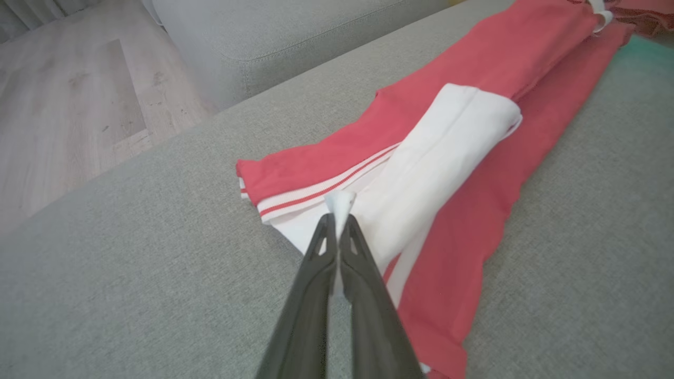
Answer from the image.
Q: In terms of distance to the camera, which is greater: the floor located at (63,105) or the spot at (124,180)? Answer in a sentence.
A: The floor located at (63,105) is further.
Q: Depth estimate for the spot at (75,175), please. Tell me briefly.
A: Maybe 0.831m.
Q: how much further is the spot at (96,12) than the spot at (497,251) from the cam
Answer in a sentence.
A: The spot at (96,12) sits 1.850m further back.
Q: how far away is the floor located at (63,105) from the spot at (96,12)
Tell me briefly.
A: About 1.601m.
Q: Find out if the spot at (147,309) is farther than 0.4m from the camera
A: No.
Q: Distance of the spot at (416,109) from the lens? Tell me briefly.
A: About 0.197m.
